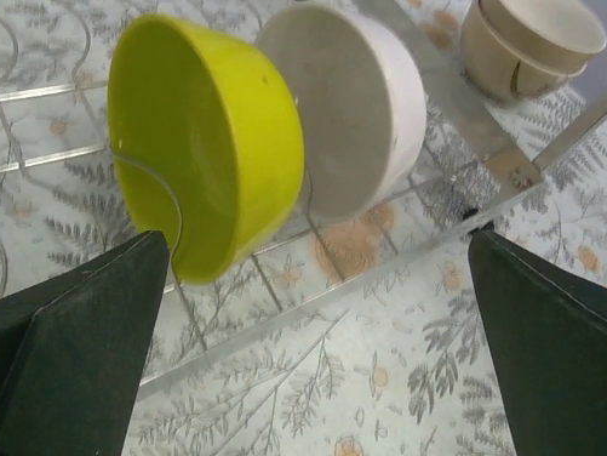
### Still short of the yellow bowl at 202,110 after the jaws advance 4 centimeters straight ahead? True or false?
True.

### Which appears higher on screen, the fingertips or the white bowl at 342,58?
The white bowl at 342,58.

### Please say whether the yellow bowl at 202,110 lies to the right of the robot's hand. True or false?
False.

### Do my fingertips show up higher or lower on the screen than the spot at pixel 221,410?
Higher.

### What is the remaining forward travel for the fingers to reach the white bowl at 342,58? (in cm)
~11 centimeters.

